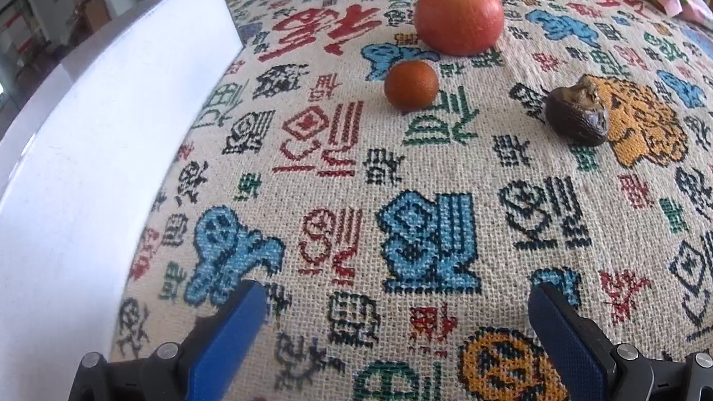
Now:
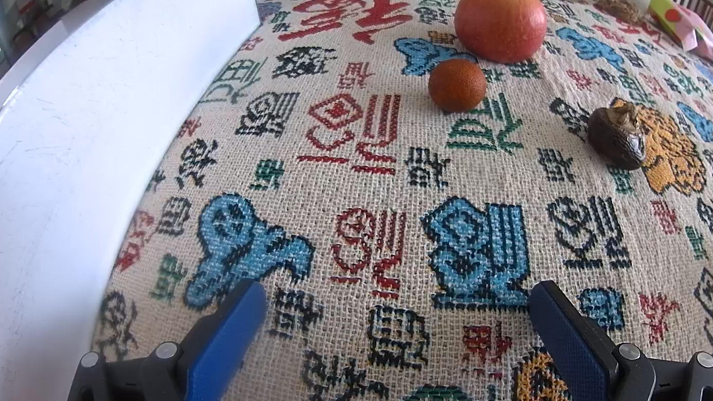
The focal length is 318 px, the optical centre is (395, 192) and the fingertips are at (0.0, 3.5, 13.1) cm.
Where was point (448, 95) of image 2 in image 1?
[401, 96]
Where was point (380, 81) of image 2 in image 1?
[346, 90]
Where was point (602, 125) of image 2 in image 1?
[557, 104]
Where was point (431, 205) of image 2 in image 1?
[385, 200]
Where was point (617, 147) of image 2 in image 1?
[572, 125]
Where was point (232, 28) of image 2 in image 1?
[213, 55]
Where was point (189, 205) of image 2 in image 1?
[186, 219]
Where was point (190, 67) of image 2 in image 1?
[179, 98]
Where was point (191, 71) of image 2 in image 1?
[181, 101]
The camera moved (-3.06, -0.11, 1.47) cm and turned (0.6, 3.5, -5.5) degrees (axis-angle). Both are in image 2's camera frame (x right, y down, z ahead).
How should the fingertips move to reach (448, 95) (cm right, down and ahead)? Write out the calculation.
In image 1: (401, 96)
Lens distortion: small
Corrected for the turn = (401, 96) rotated by (-0.6, -3.5, 5.5) degrees = (391, 100)
Parallax in x = 391 - 448 = -57 px
Pixels from centre = 391 - 395 = -4 px
Depth = (focal length * move right - pixels from centre * move ahead) / parallax = (318 * (-3.06) - (-4) * 1.47) / (-57) = (-973.08 - (-5.88)) / (-57) = -967.2 / (-57) = 17.0 cm
Right of the camera: about 3.0 cm
Down from the camera: about -5.4 cm
Offset = (right, down, depth) - fingertips = (3.0, -5.4, 17.0) - (0.0, 3.5, 13.1) = (3.0, -8.9, 3.9) cm
If I closed now, would that point be between the fingertips? no
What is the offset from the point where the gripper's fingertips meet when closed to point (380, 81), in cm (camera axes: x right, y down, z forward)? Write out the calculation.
In image 1: (346, 90)
Lens distortion: small
Corrected for the turn = (346, 90) rotated by (-0.6, -3.5, 5.5) degrees = (336, 87)
Parallax in x = 336 - 380 = -44 px
Pixels from centre = 336 - 395 = -59 px
Depth = (focal length * move right - pixels from centre * move ahead) / parallax = (318 * (-3.06) - (-59) * 1.47) / (-44) = (-973.08 - (-86.73)) / (-44) = -886.35 / (-44) = 20.1 cm
Right of the camera: about -1.0 cm
Down from the camera: about -7.3 cm
Offset = (right, down, depth) - fingertips = (-1.0, -7.3, 20.1) - (0.0, 3.5, 13.1) = (-1.0, -10.8, 7.0) cm
If I closed now, would that point be between the fingertips? no
